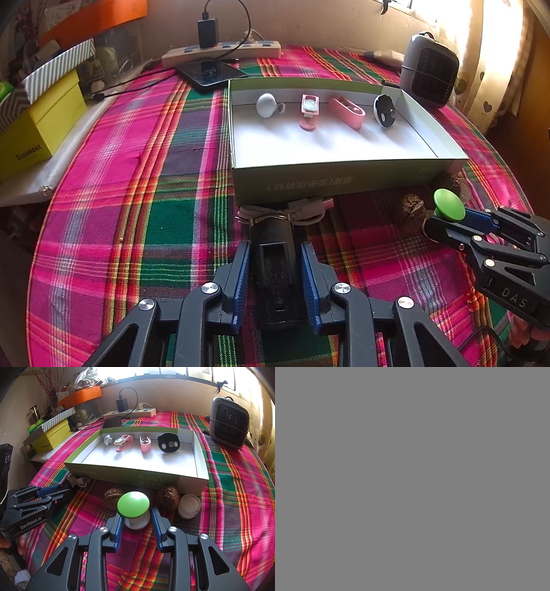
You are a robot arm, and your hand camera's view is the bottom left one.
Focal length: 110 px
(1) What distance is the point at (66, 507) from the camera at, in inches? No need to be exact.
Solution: 6 inches.
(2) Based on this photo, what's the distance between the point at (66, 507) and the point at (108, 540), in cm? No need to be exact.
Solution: 13 centimeters.
